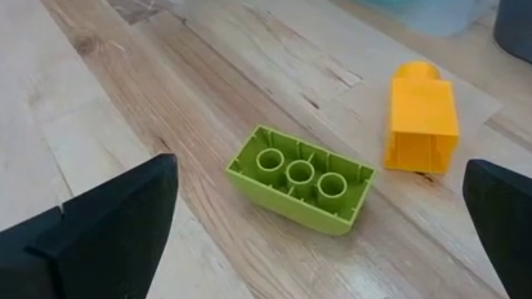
Q1. A person stands in front of the camera, facing it. Which of their hands, right or left, is nearer to the yellow brick @ (423, 120)? Format: JSON
A1. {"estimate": "left"}

Q2. Sweeping your eyes across the image from right to left, which do you reach first, the yellow brick @ (423, 120) or the lime brick @ (300, 178)? Format: JSON
A2. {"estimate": "the yellow brick"}

